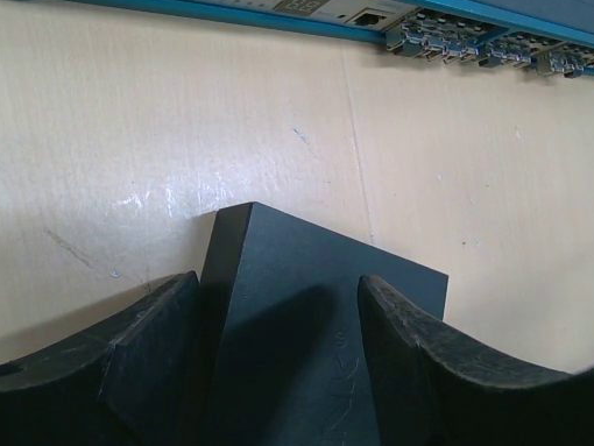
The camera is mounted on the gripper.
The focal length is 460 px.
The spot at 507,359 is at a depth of 7.8cm.
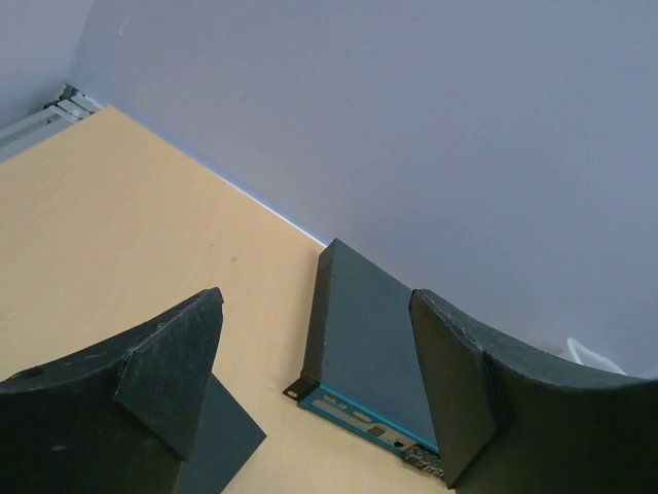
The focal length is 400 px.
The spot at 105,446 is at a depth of 7.4cm.
